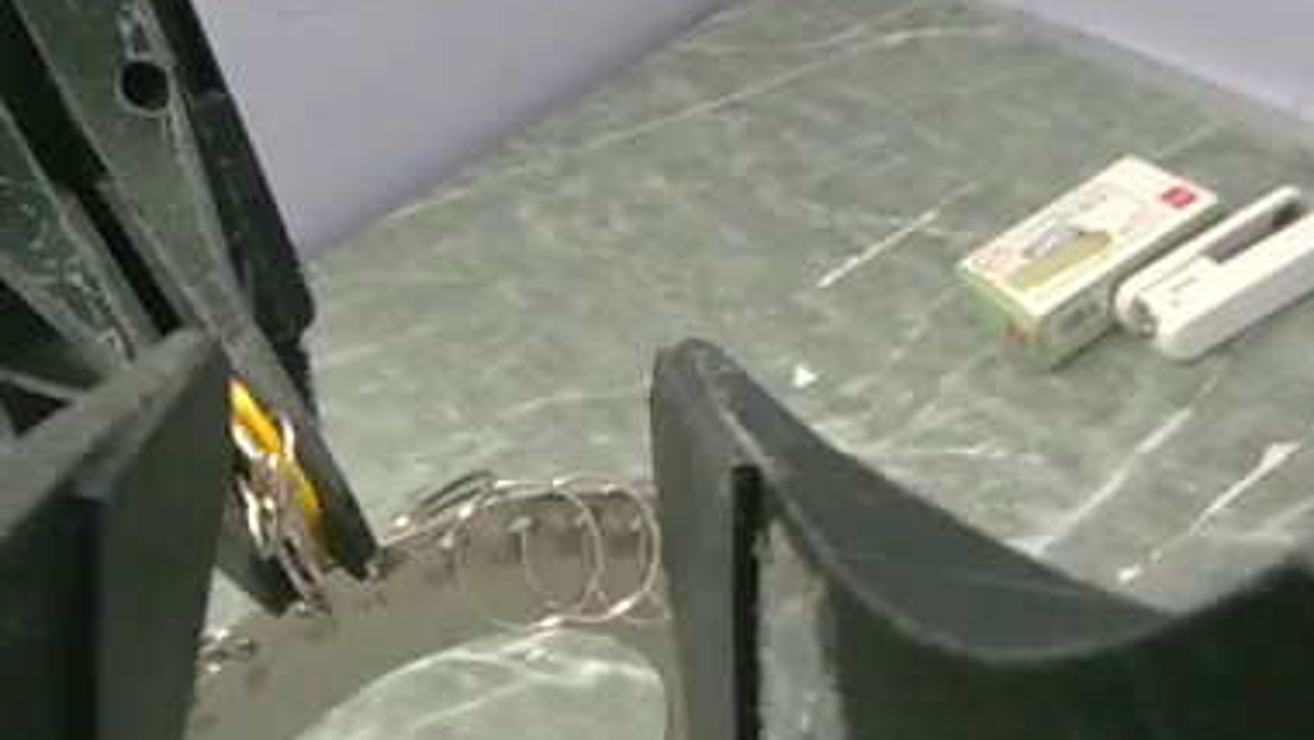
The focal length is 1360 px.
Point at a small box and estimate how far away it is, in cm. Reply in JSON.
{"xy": [1042, 281], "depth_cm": 62.0}
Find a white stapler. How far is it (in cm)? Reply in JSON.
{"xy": [1288, 240], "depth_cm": 60.2}
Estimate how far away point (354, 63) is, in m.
0.893
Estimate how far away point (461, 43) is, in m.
0.924
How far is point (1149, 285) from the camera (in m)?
0.608
